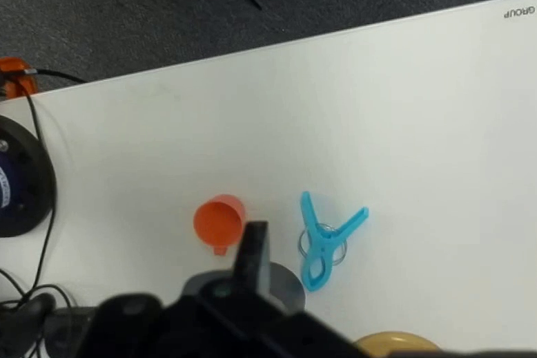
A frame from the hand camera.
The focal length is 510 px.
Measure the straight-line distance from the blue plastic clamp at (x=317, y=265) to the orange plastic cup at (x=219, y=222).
roughly 0.130 m

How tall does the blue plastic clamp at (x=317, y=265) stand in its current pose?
roughly 0.024 m

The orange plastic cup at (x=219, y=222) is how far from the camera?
roughly 0.606 m

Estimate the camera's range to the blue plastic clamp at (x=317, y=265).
roughly 0.619 m

